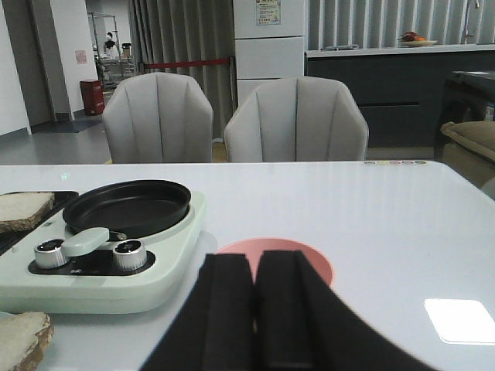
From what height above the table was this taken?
approximately 10.7 inches
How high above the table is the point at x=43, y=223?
approximately 2.3 inches
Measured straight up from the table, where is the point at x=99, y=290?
approximately 2.1 inches
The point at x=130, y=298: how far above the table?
approximately 1.7 inches
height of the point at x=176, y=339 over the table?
approximately 8.6 inches
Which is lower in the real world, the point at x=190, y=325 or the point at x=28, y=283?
the point at x=28, y=283
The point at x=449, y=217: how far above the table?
approximately 0.0 inches
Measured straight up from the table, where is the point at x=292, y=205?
approximately 0.0 inches
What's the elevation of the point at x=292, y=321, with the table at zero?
approximately 8.4 inches
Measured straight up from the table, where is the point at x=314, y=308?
approximately 8.5 inches
